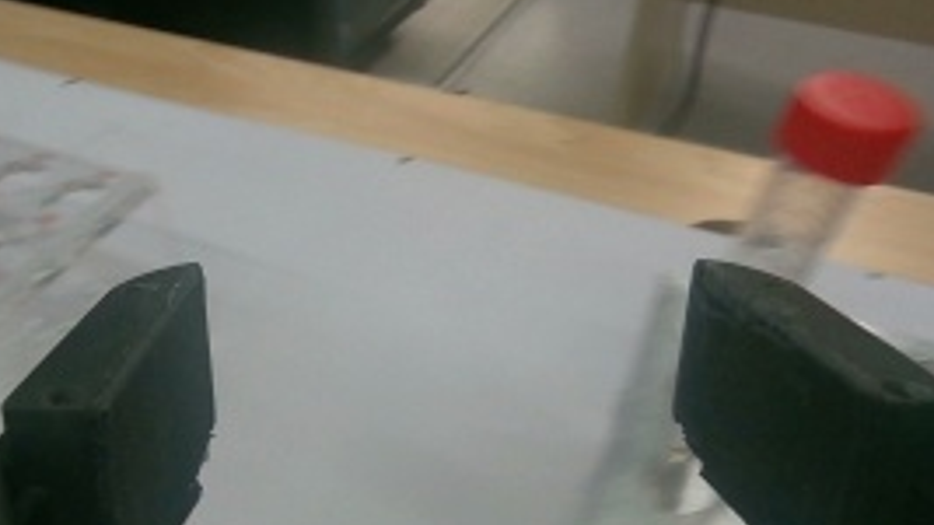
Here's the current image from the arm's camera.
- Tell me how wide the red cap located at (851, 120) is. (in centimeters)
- 2.0 centimeters.
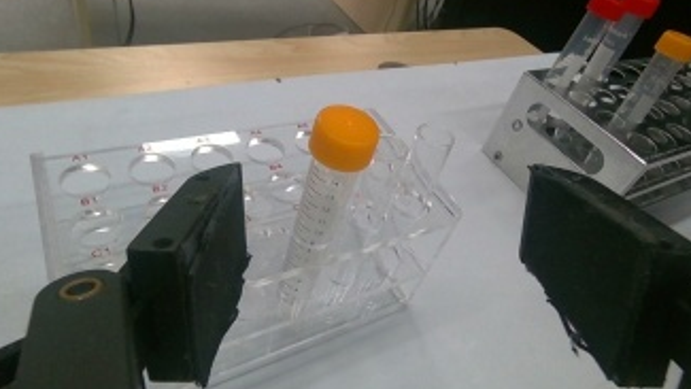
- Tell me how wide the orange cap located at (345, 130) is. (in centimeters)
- 2.0 centimeters.
